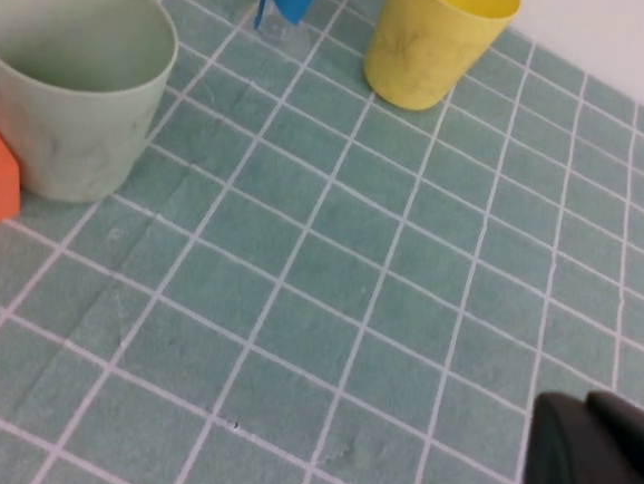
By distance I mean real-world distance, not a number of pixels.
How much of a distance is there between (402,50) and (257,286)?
18.6 centimetres

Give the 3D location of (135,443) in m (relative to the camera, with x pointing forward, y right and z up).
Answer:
(0.277, -0.077, -0.084)

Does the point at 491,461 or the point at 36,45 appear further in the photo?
the point at 491,461

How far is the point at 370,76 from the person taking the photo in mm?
462

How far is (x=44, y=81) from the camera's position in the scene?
32.3 centimetres

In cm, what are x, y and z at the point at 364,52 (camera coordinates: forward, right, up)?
(48.5, 3.0, 13.5)

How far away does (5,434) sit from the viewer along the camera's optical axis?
0.261m

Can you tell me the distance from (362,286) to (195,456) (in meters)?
0.132

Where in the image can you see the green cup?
(75, 85)

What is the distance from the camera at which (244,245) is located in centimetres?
35.3

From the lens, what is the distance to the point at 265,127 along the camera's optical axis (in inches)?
16.01

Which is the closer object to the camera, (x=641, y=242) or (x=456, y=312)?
(x=456, y=312)

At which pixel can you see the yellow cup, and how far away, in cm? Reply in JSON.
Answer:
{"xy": [437, 35], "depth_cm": 40.8}

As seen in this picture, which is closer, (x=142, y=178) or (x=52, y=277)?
(x=52, y=277)

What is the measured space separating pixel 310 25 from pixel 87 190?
0.757 feet

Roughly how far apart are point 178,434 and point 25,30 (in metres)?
0.187

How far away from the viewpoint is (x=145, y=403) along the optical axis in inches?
11.34

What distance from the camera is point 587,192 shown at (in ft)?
1.612

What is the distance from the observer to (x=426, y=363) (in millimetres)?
355
